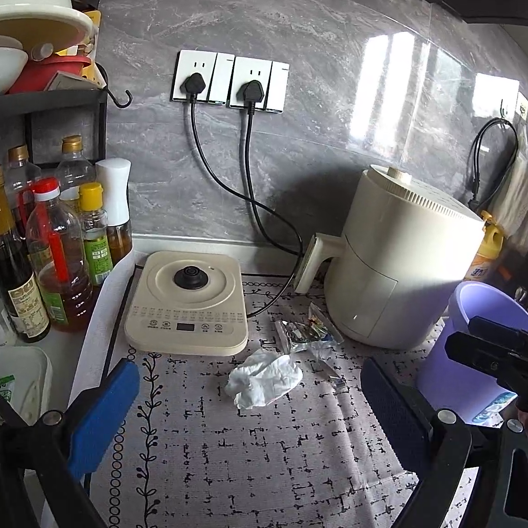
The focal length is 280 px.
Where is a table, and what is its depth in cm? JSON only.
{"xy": [249, 481], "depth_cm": 23.7}
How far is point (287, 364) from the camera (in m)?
0.36
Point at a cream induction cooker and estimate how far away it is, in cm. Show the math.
Pixel: (189, 303)
Edges: (131, 300), (245, 307)
Size in pixels = sqrt((245 - 131)^2 + (307 - 300)^2) = 114 px
Real size: about 17.1 cm
Depth = focal length * real size / size in pixels = 280 * 17.1 / 114 = 42.0 cm
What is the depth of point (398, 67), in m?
0.34
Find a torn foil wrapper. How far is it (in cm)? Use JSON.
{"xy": [305, 332], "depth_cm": 40.1}
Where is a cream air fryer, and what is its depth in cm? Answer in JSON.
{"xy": [403, 263], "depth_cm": 32.9}
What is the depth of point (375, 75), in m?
0.35
